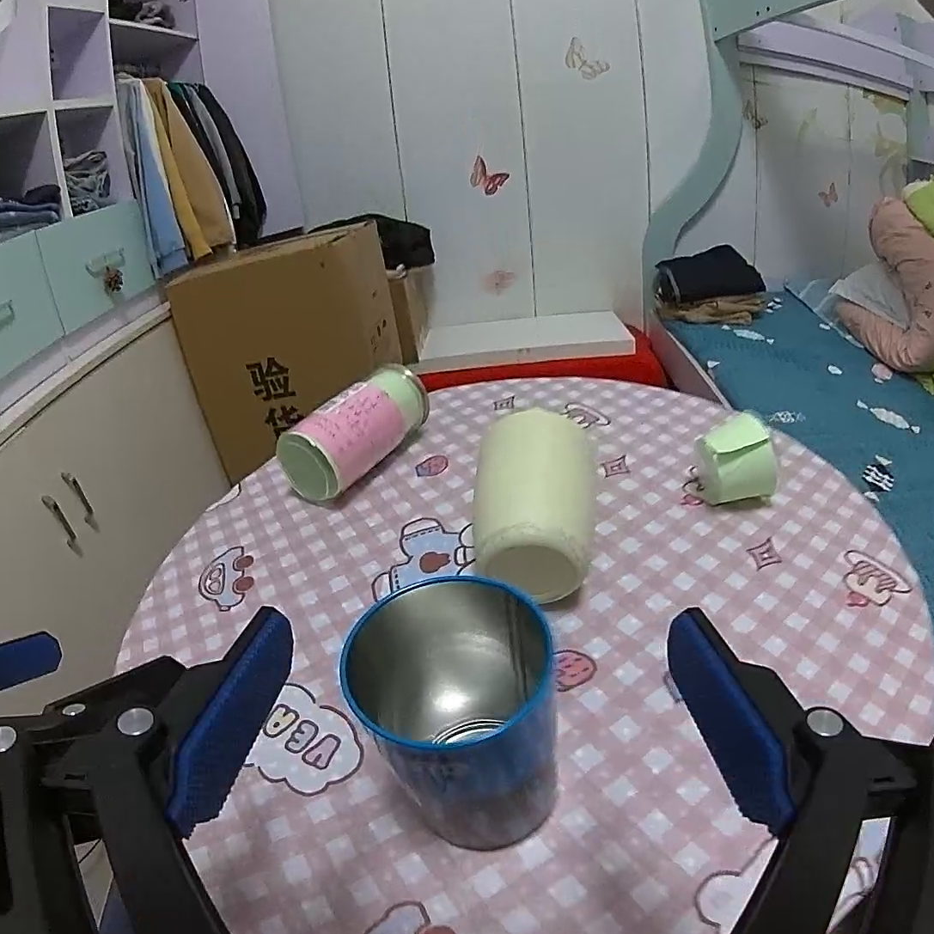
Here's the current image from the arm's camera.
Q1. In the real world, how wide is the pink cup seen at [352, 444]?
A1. About 6.6 centimeters

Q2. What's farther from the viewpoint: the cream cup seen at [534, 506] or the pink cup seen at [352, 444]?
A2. The pink cup

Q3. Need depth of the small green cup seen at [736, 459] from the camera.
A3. About 32.9 centimeters

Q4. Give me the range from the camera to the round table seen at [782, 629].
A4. About 26.0 centimeters

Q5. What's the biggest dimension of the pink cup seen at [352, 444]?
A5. About 14.7 centimeters

